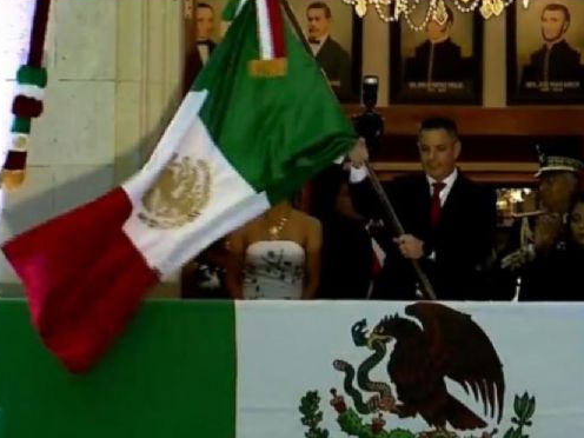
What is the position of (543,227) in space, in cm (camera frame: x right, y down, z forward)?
(92, 3, 1167)

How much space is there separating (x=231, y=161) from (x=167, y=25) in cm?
109

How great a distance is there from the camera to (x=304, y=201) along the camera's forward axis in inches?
507

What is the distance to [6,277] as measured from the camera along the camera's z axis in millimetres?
10559

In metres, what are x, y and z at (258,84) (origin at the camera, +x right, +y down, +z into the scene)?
(-0.11, -0.43, 10.13)

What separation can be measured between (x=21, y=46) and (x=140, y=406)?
5.30 feet

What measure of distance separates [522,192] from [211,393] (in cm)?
874

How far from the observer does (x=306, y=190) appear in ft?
42.6

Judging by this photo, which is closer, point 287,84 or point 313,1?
point 287,84

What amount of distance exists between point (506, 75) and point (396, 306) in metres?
9.46

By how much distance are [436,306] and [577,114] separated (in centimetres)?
919

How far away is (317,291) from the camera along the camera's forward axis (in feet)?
36.0

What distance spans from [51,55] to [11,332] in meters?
1.36

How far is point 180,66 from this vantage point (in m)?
11.1

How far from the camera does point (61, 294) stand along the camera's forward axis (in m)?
9.66

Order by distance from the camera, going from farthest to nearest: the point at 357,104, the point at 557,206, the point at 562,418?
the point at 357,104 > the point at 557,206 > the point at 562,418

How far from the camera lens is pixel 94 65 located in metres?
10.8

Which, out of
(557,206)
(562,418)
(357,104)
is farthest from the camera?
(357,104)

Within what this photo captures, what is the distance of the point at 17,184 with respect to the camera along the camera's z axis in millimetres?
10504

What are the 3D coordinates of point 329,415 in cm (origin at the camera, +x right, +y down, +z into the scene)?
(11, 60, 969)

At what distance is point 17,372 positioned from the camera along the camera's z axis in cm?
977

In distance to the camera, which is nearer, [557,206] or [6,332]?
[6,332]
